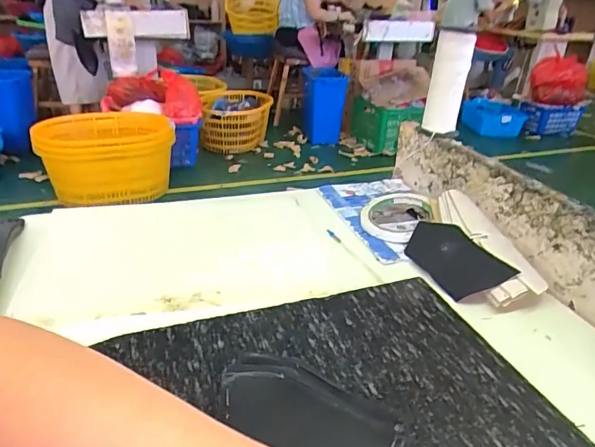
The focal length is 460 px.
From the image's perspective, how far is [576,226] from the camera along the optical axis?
452mm

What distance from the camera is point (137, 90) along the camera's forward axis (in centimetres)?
263.1

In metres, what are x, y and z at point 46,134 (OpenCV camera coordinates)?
(-1.153, -0.407, 2.105)

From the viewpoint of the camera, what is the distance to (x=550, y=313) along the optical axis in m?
0.458

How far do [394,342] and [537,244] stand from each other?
22.7 centimetres

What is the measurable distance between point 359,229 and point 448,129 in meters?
0.207

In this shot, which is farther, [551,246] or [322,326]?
[551,246]

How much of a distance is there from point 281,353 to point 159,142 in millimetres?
2089

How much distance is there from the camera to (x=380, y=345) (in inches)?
14.98

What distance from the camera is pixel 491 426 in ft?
1.028

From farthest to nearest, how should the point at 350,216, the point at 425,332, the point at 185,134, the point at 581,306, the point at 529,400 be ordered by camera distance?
the point at 185,134
the point at 350,216
the point at 581,306
the point at 425,332
the point at 529,400

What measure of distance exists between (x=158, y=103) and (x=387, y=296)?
8.330 ft

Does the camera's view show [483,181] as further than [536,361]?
Yes

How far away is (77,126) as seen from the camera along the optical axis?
2389 mm

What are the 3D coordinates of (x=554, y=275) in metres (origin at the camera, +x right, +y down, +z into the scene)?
(0.269, 0.055, 0.480)

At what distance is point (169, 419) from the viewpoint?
0.225 meters

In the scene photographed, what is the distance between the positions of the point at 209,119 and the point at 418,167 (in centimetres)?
236.5

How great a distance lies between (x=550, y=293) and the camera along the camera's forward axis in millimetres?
485

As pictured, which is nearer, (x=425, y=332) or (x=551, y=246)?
(x=425, y=332)

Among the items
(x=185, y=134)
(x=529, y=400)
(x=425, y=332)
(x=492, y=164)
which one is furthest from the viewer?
(x=185, y=134)

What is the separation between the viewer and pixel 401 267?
20.43 inches

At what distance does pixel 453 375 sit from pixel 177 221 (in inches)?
15.99

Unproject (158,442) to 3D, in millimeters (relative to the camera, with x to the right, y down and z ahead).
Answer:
(-64, 101, 212)
